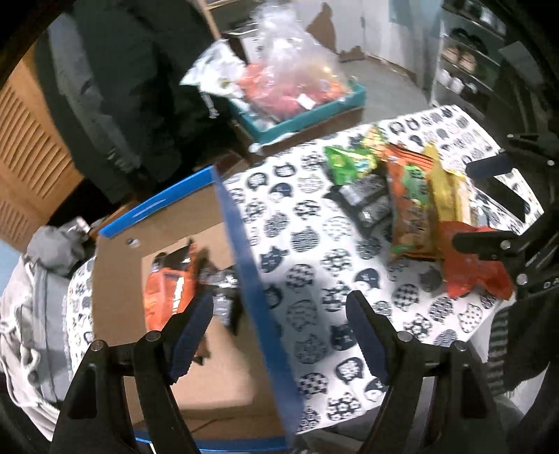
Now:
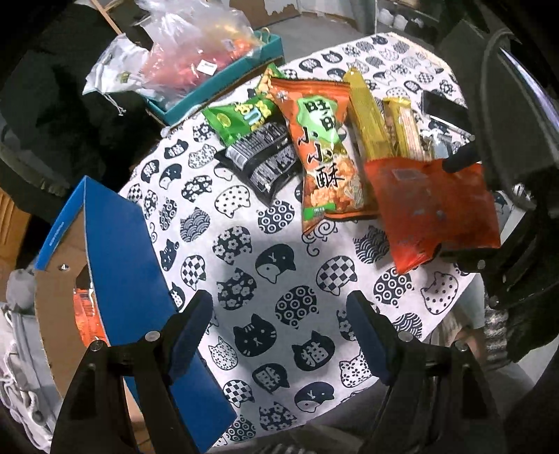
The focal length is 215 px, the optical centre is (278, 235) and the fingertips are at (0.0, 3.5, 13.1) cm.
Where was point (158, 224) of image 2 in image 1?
[262, 230]
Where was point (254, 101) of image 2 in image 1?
[362, 153]
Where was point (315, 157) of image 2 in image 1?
[410, 211]
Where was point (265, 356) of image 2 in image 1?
[351, 350]
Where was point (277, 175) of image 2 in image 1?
[378, 217]
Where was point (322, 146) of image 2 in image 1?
[416, 204]
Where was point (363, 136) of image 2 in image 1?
[435, 200]
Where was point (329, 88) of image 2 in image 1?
[421, 160]
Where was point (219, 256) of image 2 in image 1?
[325, 268]
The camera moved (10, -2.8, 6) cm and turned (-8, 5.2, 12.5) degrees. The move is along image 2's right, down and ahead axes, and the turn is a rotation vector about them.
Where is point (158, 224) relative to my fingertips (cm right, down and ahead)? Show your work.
In image 1: (262, 230)
Lens distortion: too large to triangulate
Depth ≈ 25.0 cm
Right of the camera ≈ -15.7 cm
Down from the camera ≈ -1.4 cm
Offset = (right, down, depth) − fingertips = (-15.7, -1.4, 25.0) − (0.0, 3.5, 13.1) = (-15.7, -4.9, 11.9) cm
Between the fingers? no
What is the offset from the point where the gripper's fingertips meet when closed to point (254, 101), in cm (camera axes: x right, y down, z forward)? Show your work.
In image 1: (362, 153)
Lens distortion: too large to triangulate
Depth ≈ 22.0 cm
Right of the camera ≈ -2.8 cm
Down from the camera ≈ -16.1 cm
Offset = (right, down, depth) − fingertips = (-2.8, -16.1, 22.0) − (0.0, 3.5, 13.1) = (-2.8, -19.6, 8.9) cm
Between the fingers? no
